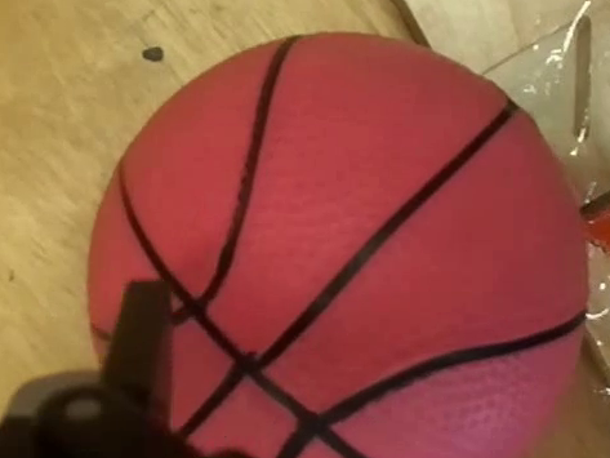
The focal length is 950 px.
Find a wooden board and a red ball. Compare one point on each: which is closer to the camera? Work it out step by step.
Wooden board: pixel (529, 21), depth ≈ 27.5 cm
Red ball: pixel (339, 199), depth ≈ 18.1 cm
Depths: 18.1 < 27.5
Closer to the camera: red ball
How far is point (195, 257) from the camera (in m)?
0.186
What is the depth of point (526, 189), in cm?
19.6
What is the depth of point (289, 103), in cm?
19.2
